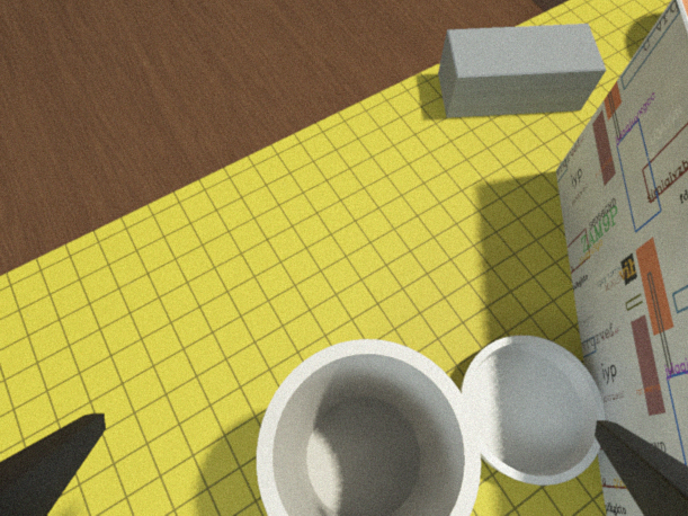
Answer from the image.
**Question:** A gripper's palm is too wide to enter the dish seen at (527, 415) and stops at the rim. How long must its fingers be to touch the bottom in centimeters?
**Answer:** Around 1.2 centimetres

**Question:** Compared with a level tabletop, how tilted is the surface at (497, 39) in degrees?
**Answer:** Around 0 degrees

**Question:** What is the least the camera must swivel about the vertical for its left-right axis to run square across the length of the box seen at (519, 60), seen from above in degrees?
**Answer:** Around 89 degrees

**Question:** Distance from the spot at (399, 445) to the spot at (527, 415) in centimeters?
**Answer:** Around 6.4 centimetres

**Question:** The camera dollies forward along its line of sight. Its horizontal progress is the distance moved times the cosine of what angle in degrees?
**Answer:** Around 67 degrees

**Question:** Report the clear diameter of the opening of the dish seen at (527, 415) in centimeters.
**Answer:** Around 5.9 centimetres

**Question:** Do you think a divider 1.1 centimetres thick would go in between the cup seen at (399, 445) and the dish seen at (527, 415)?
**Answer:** Yes

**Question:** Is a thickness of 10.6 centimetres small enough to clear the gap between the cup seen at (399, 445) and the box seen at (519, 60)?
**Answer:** Yes

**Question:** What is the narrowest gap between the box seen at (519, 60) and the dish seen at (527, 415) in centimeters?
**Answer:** Around 14.9 centimetres

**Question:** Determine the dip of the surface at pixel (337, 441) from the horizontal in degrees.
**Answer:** Around 0 degrees

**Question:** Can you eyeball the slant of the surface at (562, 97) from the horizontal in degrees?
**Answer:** Around 90 degrees

